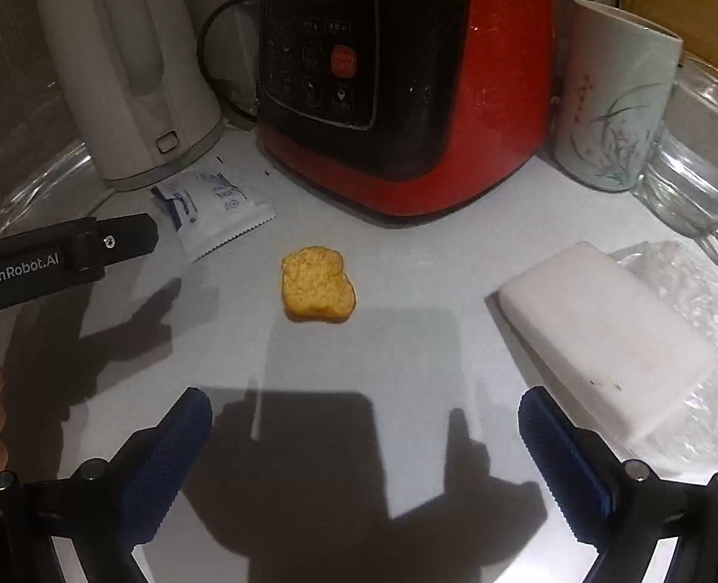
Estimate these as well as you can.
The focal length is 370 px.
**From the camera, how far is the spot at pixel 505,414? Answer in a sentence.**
By my estimate, the spot at pixel 505,414 is 15.3 cm from the camera.

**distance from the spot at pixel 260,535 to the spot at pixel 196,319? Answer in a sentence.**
The straight-line distance between the spot at pixel 260,535 and the spot at pixel 196,319 is 12.4 cm.

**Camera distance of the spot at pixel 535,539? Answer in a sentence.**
Measured from the camera, the spot at pixel 535,539 is 11.7 cm away.

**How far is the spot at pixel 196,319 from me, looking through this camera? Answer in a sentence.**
By my estimate, the spot at pixel 196,319 is 20.1 cm from the camera.

